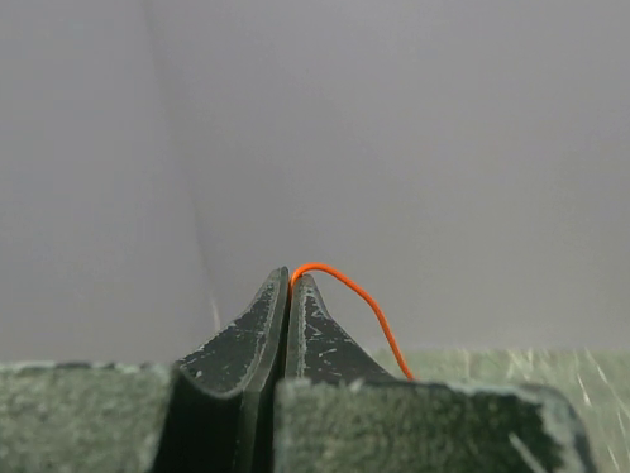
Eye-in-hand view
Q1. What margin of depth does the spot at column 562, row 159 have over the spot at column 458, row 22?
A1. Relative to the spot at column 458, row 22, the spot at column 562, row 159 is further back by 97 millimeters.

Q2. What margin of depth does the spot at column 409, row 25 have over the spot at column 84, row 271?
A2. Relative to the spot at column 84, row 271, the spot at column 409, row 25 is further back by 85 millimeters.

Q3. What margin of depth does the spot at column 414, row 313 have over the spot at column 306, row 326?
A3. Relative to the spot at column 306, row 326, the spot at column 414, row 313 is further back by 666 millimeters.

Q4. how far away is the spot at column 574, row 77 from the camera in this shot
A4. Measured from the camera, the spot at column 574, row 77 is 518 millimeters away.

